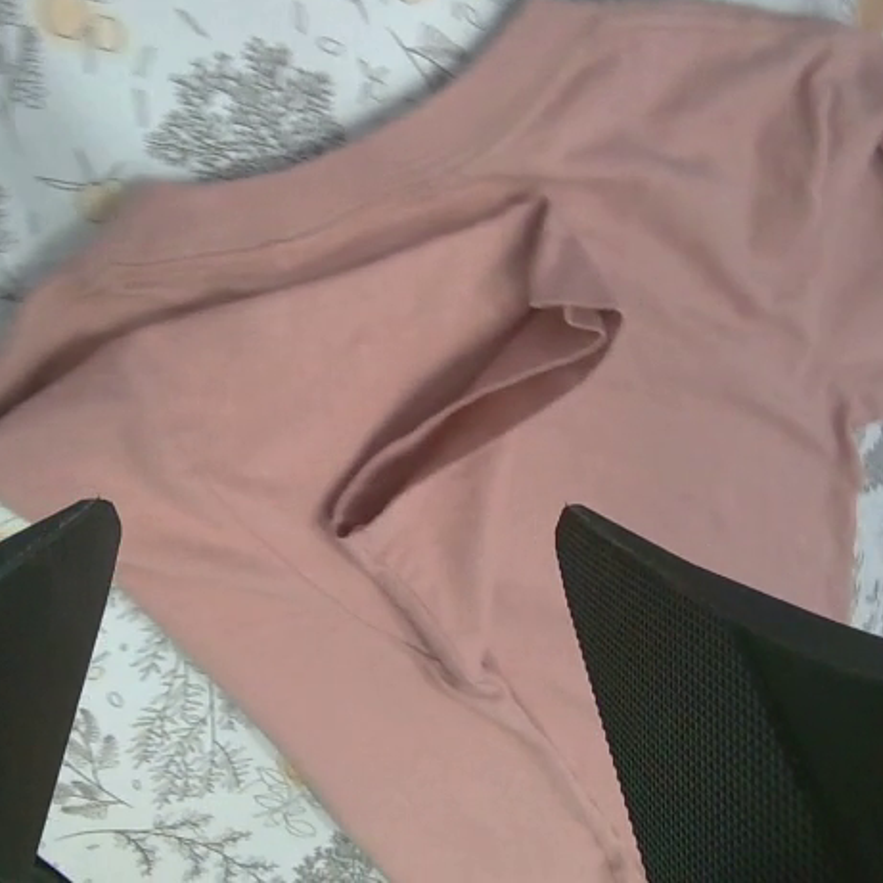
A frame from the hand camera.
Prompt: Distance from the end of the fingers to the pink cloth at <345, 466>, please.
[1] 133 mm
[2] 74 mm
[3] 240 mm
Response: 1

